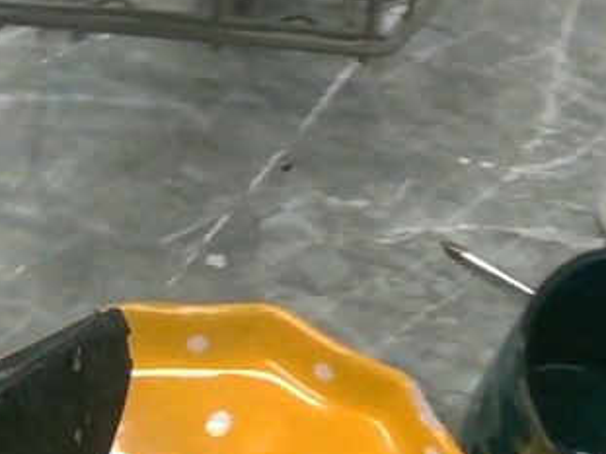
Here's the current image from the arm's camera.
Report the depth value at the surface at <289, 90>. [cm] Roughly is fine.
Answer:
39
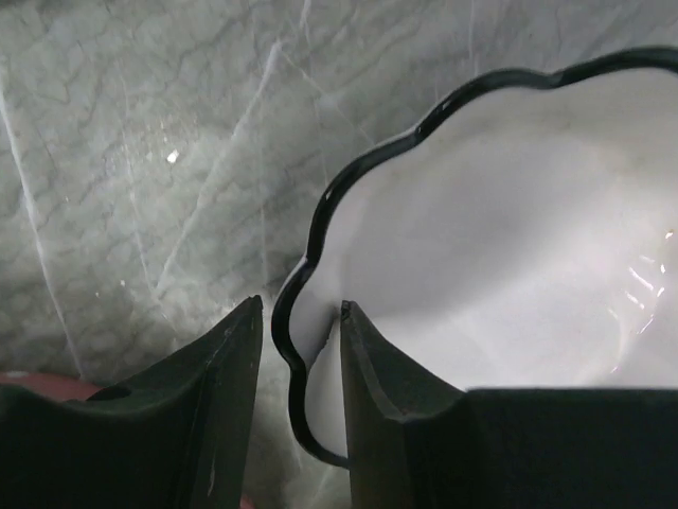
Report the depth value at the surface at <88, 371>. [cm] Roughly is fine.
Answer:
17
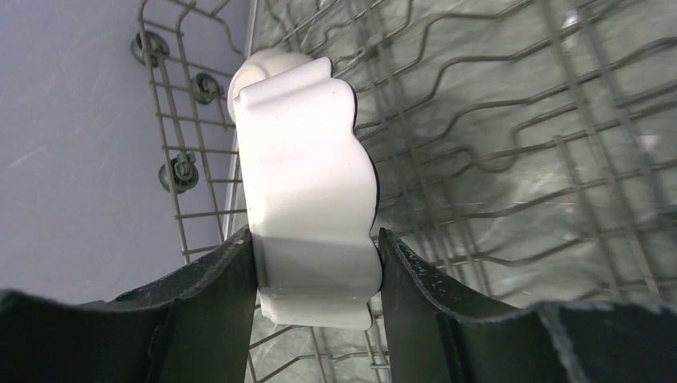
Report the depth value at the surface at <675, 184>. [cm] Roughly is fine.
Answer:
17
